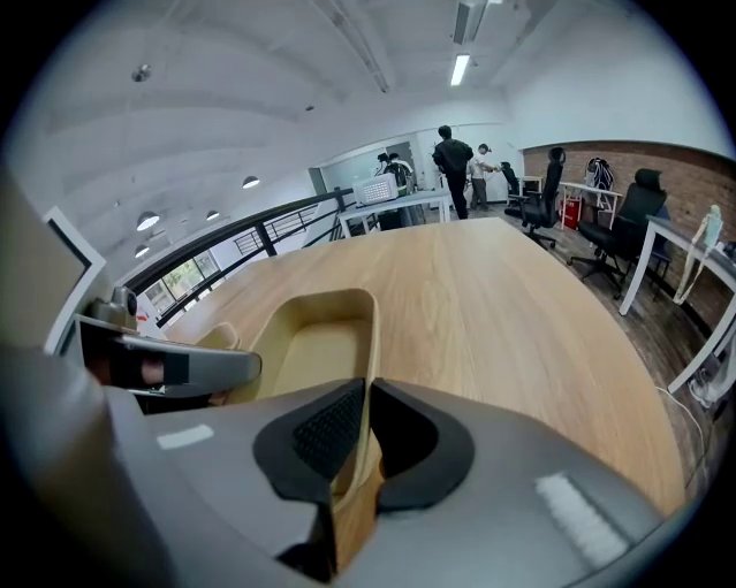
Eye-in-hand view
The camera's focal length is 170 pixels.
**Of the two, the spot at x=271, y=178 and the spot at x=232, y=258, which one is farther back?**
spot at x=232, y=258

**Say which is more distant from the camera: the spot at x=275, y=166 or the spot at x=259, y=272.**
spot at x=275, y=166

**Compute the depth of the spot at x=336, y=163 in camera coordinates. I need it in metres. Digits only.**
5.14

**Compare the spot at x=410, y=174 with the spot at x=417, y=307: which one is closer to the camera?**
spot at x=417, y=307

**how far apart the spot at x=271, y=178 and the spot at x=275, y=166
I need it in metres. Digits only.**
0.47

